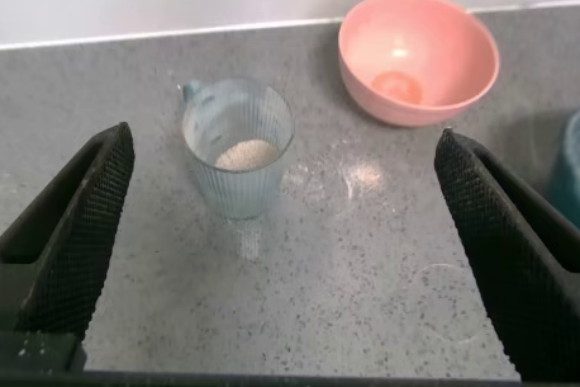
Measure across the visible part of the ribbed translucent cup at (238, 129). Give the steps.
Real size ≈ 12.0 cm
Opposite edges: (238, 79), (238, 217)
Size in pixels = 217 − 79 = 138 px
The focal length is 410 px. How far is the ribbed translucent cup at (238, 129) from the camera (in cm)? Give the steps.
Depth = focal length × real size ÷ size in pixels = 410 × 12.0 ÷ 138 = 35.7 cm
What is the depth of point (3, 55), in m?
0.476
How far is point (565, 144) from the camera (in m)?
0.320
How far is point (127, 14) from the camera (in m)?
0.465
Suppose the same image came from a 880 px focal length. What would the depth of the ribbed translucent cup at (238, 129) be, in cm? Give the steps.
Depth = focal length × real size ÷ size in pixels = 880 × 12.0 ÷ 138 = 76.5 cm
